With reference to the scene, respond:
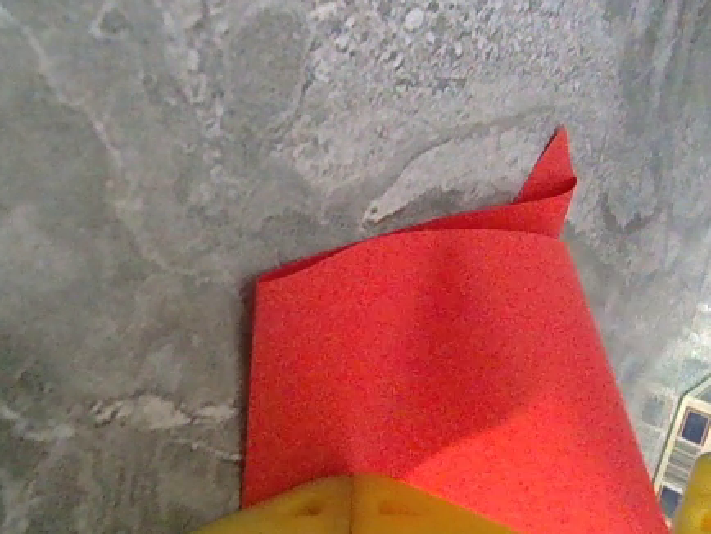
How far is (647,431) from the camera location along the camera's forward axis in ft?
0.821

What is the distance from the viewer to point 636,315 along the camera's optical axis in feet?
0.621

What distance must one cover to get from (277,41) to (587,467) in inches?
3.19

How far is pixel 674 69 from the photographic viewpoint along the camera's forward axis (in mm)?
152

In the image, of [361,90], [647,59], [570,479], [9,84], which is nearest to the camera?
[9,84]

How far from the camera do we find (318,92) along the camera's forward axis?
2.68 inches

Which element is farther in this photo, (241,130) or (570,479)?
(570,479)

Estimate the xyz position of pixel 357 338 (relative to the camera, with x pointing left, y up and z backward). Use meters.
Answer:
(0.000, -0.009, -0.080)

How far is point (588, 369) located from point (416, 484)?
38 millimetres

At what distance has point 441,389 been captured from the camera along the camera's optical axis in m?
0.090

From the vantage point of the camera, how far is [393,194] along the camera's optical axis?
0.083 meters

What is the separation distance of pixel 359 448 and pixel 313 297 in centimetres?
2.2

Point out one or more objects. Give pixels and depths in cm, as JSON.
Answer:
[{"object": "paper", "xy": [443, 351], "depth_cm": 9.0}]

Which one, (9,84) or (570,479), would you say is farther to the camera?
(570,479)

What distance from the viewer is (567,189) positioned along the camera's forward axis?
121mm

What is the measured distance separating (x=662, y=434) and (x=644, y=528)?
0.190 m

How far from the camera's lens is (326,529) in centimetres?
7.3

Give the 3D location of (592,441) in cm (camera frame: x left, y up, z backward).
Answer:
(-3.8, -2.8, -10.4)
